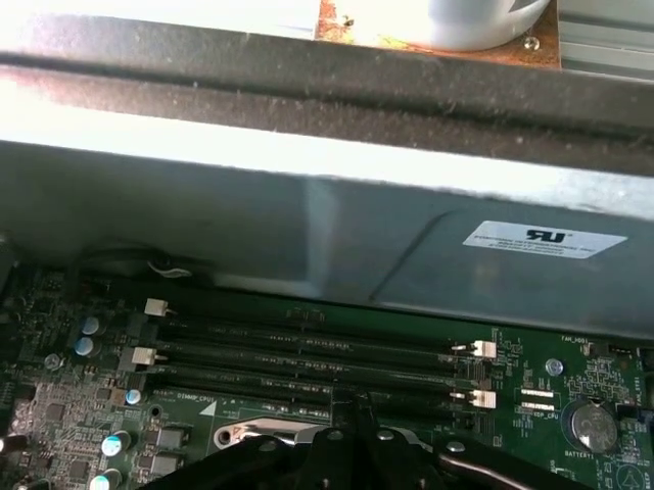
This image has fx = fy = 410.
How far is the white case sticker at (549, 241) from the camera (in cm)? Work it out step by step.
Physical span ≈ 3.0 cm
Opposite edges: (474, 232), (607, 248)
Apparent span = √((607 − 474)² + (248 − 232)²) = 134 px
Depth = focal length × physical span ÷ apparent span = 410 × 3.0 ÷ 134 = 9.2 cm
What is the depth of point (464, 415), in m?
0.176
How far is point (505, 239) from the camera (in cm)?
9.3
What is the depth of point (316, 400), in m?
0.178
